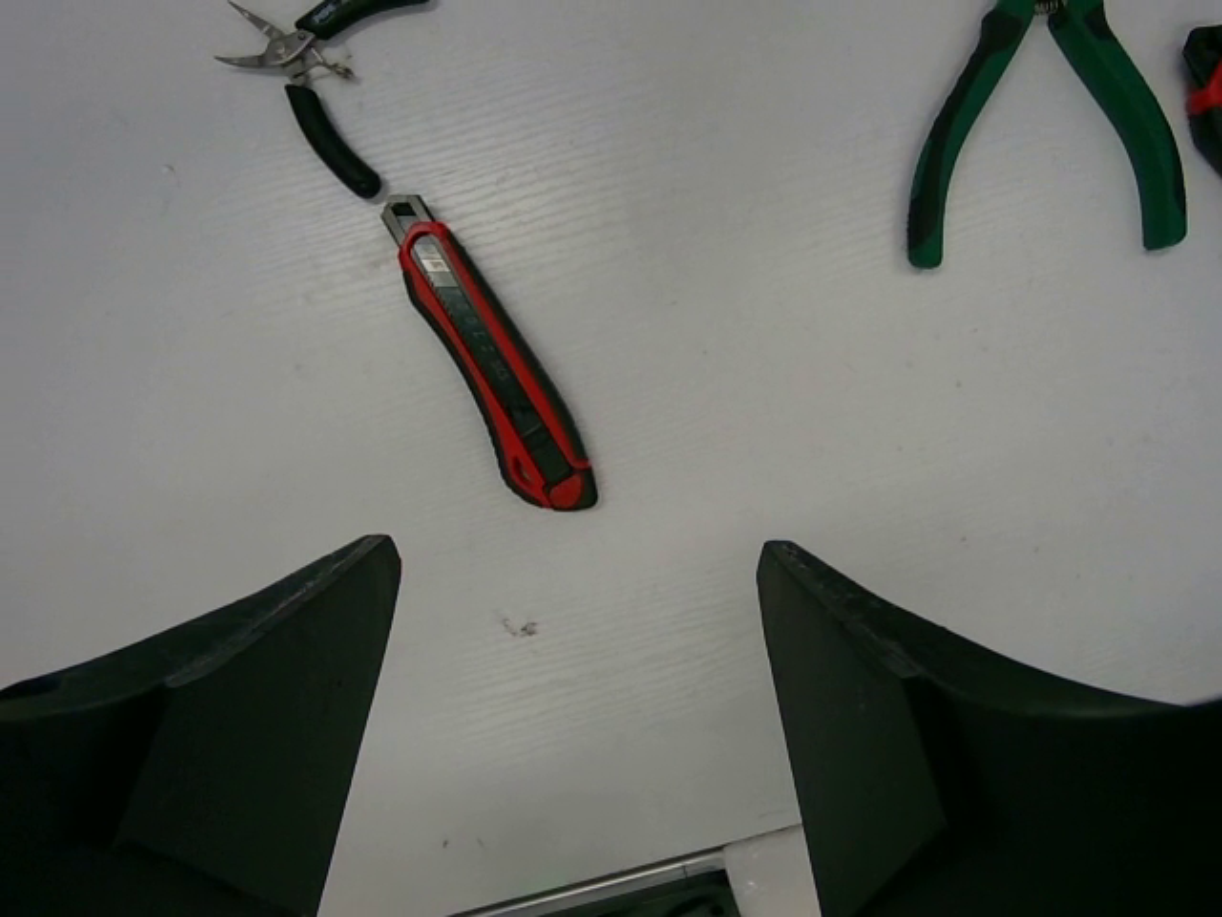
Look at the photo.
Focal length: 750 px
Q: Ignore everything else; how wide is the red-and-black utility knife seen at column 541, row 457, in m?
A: About 0.031 meters.
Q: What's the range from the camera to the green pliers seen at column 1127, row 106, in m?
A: Somewhere near 0.314 meters.
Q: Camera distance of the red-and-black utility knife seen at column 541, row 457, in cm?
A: Around 33.1 centimeters.
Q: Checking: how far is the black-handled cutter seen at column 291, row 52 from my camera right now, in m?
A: About 0.322 meters.
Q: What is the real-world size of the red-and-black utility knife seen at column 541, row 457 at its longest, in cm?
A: I'd say 15.5 centimeters.
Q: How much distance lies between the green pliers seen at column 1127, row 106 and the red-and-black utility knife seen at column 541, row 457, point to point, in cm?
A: ~29.2 centimeters
